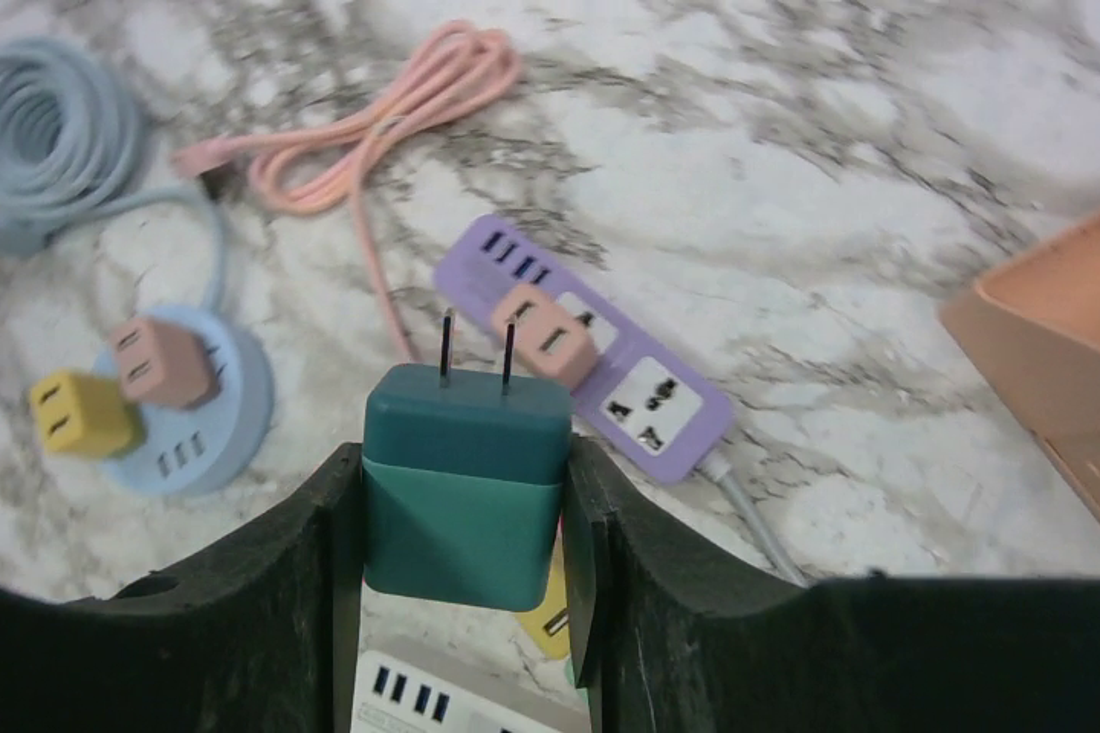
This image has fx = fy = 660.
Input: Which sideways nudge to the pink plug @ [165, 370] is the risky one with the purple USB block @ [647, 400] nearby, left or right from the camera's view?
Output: right
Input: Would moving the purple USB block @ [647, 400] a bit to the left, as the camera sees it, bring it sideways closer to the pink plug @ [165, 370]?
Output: yes
